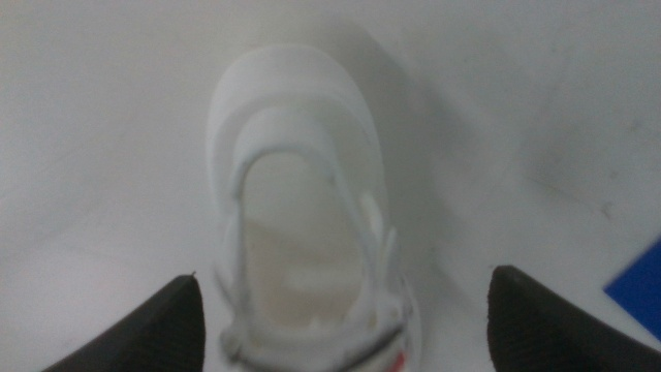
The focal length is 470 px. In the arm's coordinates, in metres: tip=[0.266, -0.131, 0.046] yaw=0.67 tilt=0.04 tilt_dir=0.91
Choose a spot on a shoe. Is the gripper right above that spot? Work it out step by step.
Shoe: pixel (300, 196)
Where the gripper would land: (341, 239)
Offset right in the picture ~ -0.012 m
Offset up in the picture ~ 0.015 m
Picture right, in the arm's axes = (cos(yaw), sin(yaw)) = (cos(0.67), sin(0.67)) = (0.784, 0.621)
Picture up, in the arm's axes = (-sin(yaw), cos(yaw)) = (-0.621, 0.784)
Move = offset right * picture right + offset up * picture up = -0.012 * (0.784, 0.621) + 0.015 * (-0.621, 0.784) = (-0.019, 0.004) m
New position = tip + move = (0.266, -0.131) + (-0.019, 0.004) = (0.247, -0.127) m
Length of the move = sqrt((-0.019)**2 + 0.004**2) = 0.019 m
Lined up (within 0.02 m)? 0.019 < 0.02, so yes
